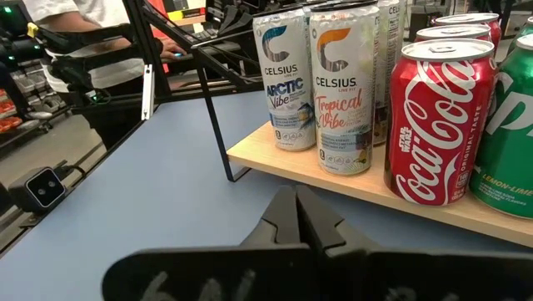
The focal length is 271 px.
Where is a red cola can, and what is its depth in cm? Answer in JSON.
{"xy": [437, 121], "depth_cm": 18.4}
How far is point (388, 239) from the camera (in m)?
0.256
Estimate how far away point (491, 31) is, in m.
0.218
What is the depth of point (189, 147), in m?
0.479
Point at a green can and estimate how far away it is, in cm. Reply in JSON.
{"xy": [503, 142], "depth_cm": 18.7}
